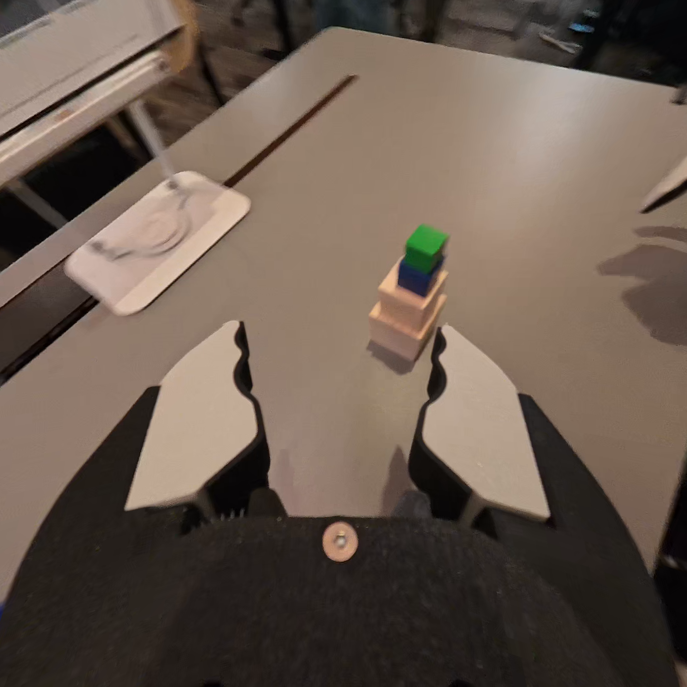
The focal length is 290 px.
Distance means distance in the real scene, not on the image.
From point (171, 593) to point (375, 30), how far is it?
6.219 ft

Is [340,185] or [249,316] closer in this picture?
[249,316]

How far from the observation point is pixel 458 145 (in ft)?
1.372

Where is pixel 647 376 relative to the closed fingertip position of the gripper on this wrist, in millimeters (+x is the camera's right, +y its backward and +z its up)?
(275, -116, -39)

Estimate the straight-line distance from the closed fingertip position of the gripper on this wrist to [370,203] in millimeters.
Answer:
304

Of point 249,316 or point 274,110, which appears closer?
point 249,316

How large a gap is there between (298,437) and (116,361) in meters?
0.229

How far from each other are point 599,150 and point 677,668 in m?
0.536

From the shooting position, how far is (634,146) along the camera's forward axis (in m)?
0.380

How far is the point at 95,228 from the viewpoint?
423 mm

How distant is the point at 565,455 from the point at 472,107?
571 millimetres

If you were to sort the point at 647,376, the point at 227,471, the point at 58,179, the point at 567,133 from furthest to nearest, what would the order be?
the point at 58,179
the point at 567,133
the point at 647,376
the point at 227,471

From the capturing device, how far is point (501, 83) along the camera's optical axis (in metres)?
0.471

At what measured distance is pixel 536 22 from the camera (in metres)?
1.957

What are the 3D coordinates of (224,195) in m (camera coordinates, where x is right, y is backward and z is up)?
(-0.172, -0.418, 0.215)

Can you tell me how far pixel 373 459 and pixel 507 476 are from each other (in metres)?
0.203

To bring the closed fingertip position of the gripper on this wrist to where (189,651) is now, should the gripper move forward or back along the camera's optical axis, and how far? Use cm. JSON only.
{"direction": "back", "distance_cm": 10.5}

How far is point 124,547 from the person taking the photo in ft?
0.168

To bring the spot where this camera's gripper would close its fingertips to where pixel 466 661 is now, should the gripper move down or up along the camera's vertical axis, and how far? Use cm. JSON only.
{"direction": "down", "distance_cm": 5.2}

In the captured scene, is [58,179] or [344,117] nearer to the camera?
[344,117]

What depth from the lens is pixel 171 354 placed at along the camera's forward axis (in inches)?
12.61

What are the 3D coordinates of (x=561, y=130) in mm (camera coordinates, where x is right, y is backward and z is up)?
(309, -408, 301)

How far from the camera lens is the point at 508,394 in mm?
86

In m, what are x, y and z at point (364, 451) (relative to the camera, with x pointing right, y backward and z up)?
(0.019, -0.257, -0.097)

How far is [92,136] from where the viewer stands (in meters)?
0.889

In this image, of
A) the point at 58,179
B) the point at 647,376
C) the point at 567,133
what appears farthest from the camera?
the point at 58,179

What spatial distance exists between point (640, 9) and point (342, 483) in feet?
9.557
